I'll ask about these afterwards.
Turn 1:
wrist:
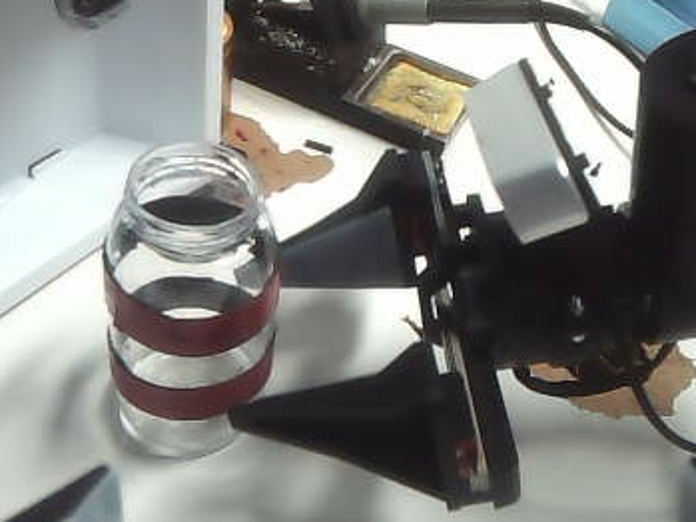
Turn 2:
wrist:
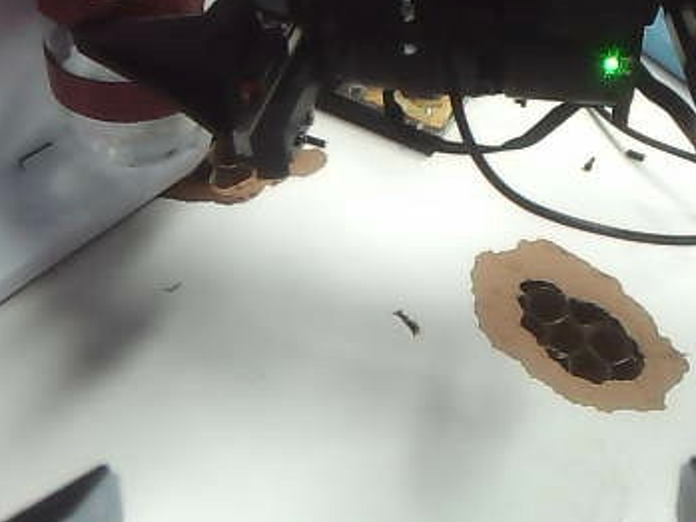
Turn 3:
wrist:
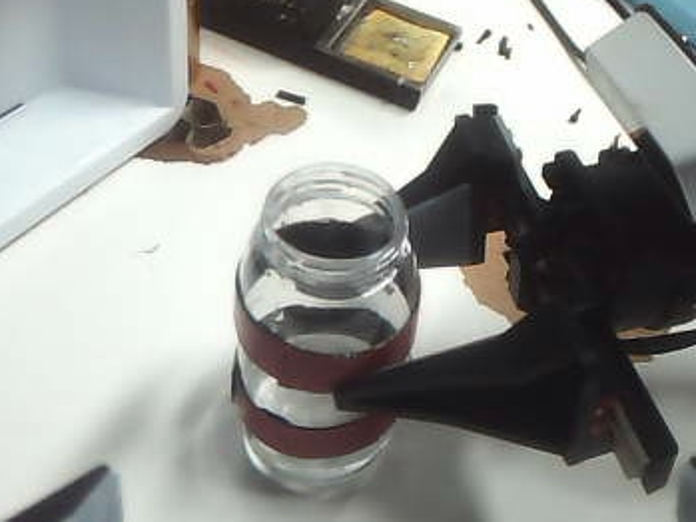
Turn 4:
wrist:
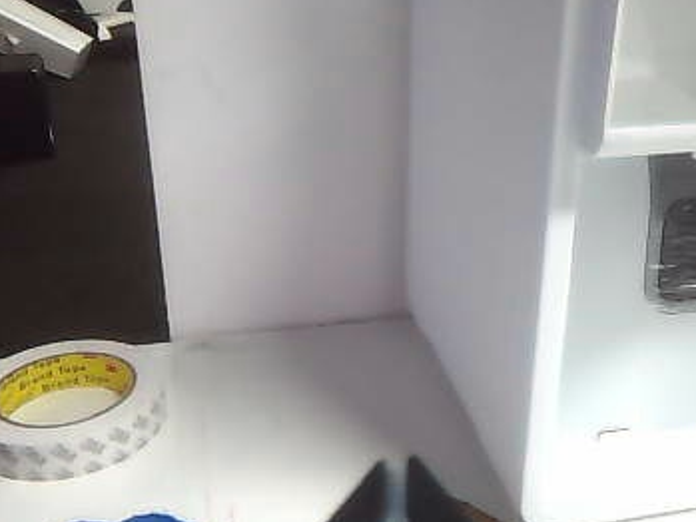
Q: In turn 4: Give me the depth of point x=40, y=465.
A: approx. 51.4 centimetres
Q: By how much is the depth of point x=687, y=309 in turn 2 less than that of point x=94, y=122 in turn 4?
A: 305.7 centimetres
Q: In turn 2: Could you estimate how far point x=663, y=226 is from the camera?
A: approx. 52.4 centimetres
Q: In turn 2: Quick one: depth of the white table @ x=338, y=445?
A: approx. 39.1 centimetres
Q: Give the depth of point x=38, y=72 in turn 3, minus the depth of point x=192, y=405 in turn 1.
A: 10.2 centimetres
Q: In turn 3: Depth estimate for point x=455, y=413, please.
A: approx. 28.1 centimetres
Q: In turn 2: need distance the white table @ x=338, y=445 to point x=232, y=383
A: approx. 5.5 centimetres
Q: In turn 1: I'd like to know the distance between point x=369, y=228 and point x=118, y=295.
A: approx. 10.3 centimetres
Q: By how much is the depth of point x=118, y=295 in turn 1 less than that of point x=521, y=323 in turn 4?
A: 11.9 centimetres
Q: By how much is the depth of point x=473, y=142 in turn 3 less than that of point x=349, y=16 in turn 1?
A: 20.7 centimetres
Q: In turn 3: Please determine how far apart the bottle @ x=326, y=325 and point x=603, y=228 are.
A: approx. 9.7 centimetres
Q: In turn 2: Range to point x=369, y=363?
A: approx. 42.3 centimetres
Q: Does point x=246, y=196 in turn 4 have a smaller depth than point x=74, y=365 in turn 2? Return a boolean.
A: false
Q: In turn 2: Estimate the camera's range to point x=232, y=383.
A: approx. 40.5 centimetres
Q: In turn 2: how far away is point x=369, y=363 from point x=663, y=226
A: approx. 21.3 centimetres
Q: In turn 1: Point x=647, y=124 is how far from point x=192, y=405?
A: approx. 18.9 centimetres
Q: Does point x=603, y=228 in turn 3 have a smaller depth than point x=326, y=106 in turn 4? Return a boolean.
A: true
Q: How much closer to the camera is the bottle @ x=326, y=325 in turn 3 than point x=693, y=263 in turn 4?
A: 12.8 centimetres
